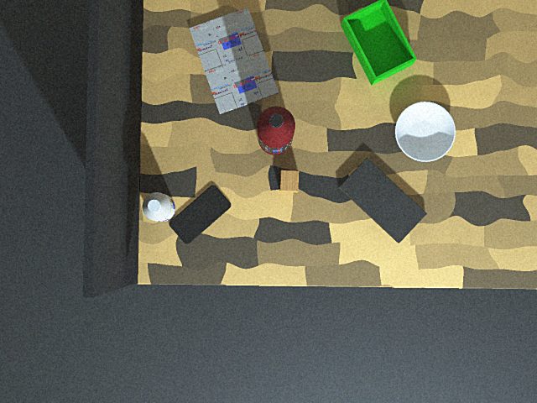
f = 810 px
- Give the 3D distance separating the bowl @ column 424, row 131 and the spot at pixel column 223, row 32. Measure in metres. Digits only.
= 0.57
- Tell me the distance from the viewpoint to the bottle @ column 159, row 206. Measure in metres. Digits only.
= 1.93
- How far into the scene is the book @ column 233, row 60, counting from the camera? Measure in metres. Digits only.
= 2.08
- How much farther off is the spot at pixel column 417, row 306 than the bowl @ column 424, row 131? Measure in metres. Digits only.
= 0.59
